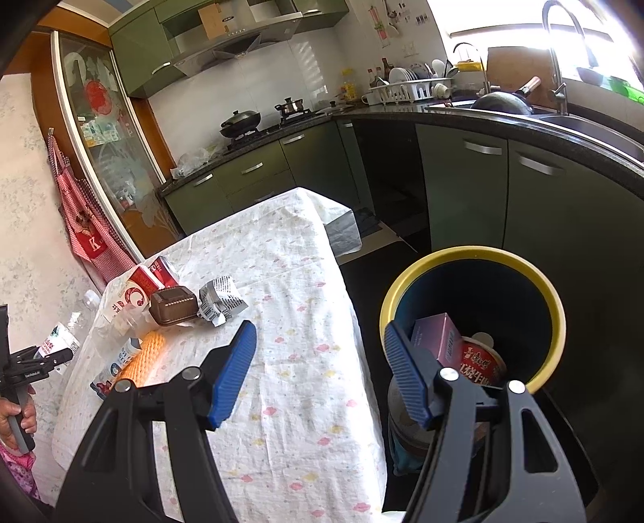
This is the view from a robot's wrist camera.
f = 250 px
> Looking from the camera, how much further away is pixel x=355, y=165 than pixel x=400, y=377, in m?
~1.428 metres
> What's the z-distance of pixel x=140, y=382 from the camera, in m?
~0.215 metres
> how far pixel x=419, y=173 from pixel x=464, y=234
Answer in m.
~0.297 metres
> pixel x=419, y=173 further from lens than pixel x=215, y=433
yes
> Which is farther from the spot the photo was taken from, pixel x=464, y=234 or pixel x=495, y=378?
pixel x=464, y=234
